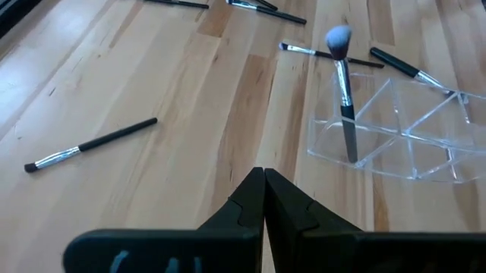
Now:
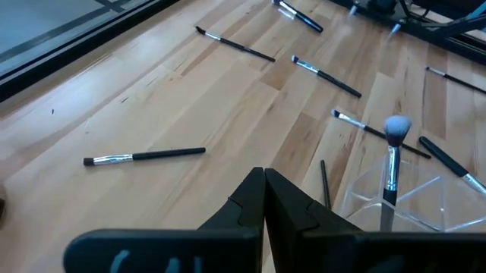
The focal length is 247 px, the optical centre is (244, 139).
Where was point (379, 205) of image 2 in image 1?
[340, 123]
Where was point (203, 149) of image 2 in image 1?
[155, 119]
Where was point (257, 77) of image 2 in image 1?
[193, 29]
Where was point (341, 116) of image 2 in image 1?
[289, 48]
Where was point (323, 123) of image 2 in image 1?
[273, 60]
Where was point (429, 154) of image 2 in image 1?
[381, 63]
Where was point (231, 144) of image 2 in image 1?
[182, 106]
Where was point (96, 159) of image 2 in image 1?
[38, 163]
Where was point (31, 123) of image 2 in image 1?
out of view
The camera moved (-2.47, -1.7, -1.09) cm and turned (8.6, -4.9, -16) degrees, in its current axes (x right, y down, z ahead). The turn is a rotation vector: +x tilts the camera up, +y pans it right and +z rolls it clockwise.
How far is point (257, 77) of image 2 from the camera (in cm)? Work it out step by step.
Match in image 1: (193, 29)
Lens distortion: small
Corrected for the turn = (193, 29) rotated by (-8.6, 4.9, 16) degrees = (242, 65)
Shift in x = 242 - 257 = -15 px
Pixels from centre = 242 - 244 = -2 px
Depth = (focal length * move right - pixels from centre * move ahead) / shift = (247 * (-2.47) - (-2) * (-1.09)) / (-15) = (-610.09 - 2.18) / (-15) = -612.27 / (-15) = 40.8 cm
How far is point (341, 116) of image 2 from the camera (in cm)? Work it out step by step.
Match in image 1: (289, 48)
Lens distortion: small
Corrected for the turn = (289, 48) rotated by (-8.6, 4.9, 16) degrees = (327, 104)
Shift in x = 327 - 341 = -14 px
Pixels from centre = 327 - 244 = 83 px
Depth = (focal length * move right - pixels from centre * move ahead) / shift = (247 * (-2.47) - 83 * (-1.09)) / (-14) = (-610.09 - (-90.47)) / (-14) = -519.62 / (-14) = 37.1 cm
